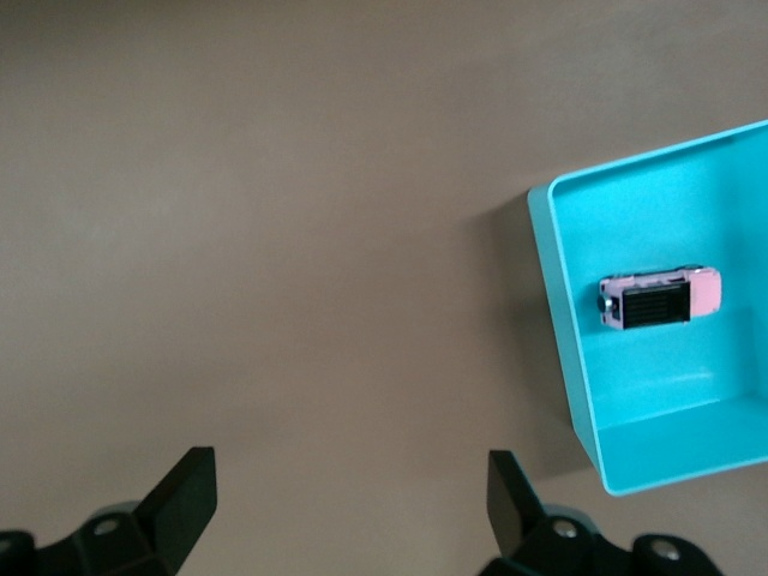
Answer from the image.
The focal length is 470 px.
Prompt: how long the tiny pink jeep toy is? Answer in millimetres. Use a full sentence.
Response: The longest side of the tiny pink jeep toy is approximately 126 millimeters.

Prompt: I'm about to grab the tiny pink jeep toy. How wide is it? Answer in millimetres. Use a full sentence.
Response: The width across the tiny pink jeep toy works out to 55 millimeters.

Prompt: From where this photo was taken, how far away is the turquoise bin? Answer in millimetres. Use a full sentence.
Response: The image puts the turquoise bin at a depth of 551 millimeters.

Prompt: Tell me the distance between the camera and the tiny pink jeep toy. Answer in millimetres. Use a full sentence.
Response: The distance between the lens and the tiny pink jeep toy is 479 millimeters.

